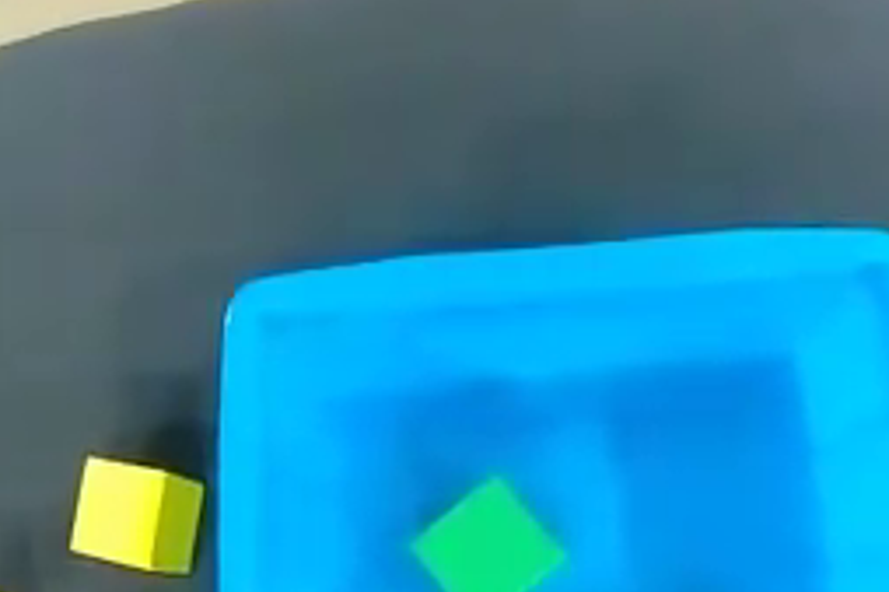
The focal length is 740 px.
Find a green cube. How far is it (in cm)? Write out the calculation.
Location: (488, 548)
Edges: (445, 587), (531, 516)
Span in the image = √((531 − 445)² + (587 − 516)²) = 112 px
True span ≈ 2.8 cm
Distance from the camera = focal length × true span / span in the image = 740 × 2.8 / 112 = 18.5 cm
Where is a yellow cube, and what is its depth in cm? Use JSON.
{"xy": [138, 516], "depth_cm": 20.1}
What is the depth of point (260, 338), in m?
0.166
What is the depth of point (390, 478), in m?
0.223
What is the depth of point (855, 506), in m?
0.185
